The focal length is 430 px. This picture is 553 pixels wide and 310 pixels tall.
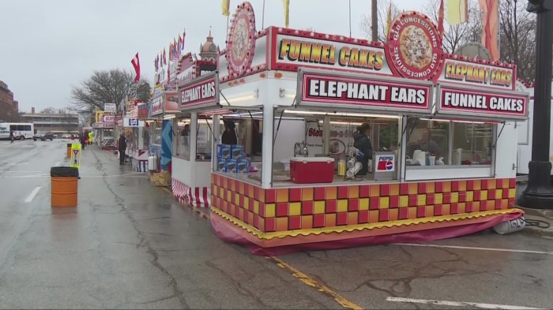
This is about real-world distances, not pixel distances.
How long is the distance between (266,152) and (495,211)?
4821 millimetres

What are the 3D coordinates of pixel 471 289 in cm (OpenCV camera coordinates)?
(225, 156, 496)

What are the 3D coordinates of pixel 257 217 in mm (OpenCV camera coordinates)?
(-265, 891, 6125)

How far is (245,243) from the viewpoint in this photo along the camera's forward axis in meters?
6.48

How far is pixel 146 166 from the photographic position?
1869cm

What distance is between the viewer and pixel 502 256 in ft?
21.2

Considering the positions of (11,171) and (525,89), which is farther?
(11,171)

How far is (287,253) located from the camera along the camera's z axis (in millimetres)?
6234

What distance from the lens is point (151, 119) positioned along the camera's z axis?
15.5 meters

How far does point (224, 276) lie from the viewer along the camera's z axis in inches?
205

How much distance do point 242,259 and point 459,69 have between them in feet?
16.7

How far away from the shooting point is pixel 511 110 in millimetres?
7621

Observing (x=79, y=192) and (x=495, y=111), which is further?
(x=79, y=192)

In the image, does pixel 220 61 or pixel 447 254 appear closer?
pixel 447 254

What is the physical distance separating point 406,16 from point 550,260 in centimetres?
426

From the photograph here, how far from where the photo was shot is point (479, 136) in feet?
26.9

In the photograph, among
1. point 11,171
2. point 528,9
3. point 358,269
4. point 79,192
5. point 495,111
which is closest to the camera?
point 358,269

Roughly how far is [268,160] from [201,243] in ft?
6.17

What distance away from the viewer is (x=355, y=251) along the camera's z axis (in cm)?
653

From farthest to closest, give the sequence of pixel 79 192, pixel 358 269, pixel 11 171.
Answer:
pixel 11 171
pixel 79 192
pixel 358 269

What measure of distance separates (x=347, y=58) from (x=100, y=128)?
44.8 metres

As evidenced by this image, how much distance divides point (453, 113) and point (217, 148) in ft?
14.0

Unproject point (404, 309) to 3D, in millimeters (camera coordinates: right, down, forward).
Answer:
(1285, 1560, 4324)
